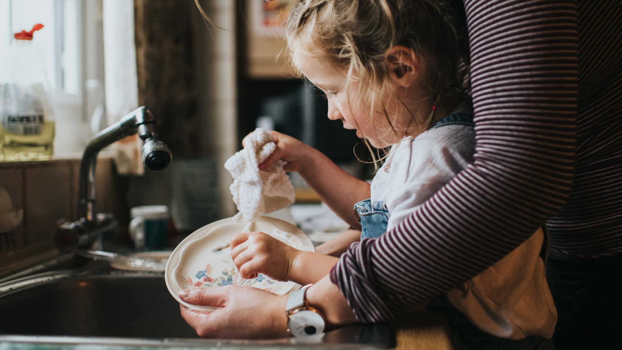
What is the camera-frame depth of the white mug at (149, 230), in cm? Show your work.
Edge pixels: (149, 205), (149, 250)
Physical size across the line of sight ≈ 13.8 cm
Size in the image = 250 - 205 = 45 px
Focal length ≈ 470 px
Distance from the camera = focal length × physical size / size in the image = 470 × 13.8 / 45 = 144.1 cm
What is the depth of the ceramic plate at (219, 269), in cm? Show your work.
Edge pixels: (165, 276), (312, 243)
Physical size across the line of sight ≈ 27.7 cm
Size in the image = √((312 - 165)² + (276 - 243)²) = 151 px
Distance from the camera = focal length × physical size / size in the image = 470 × 27.7 / 151 = 86.2 cm
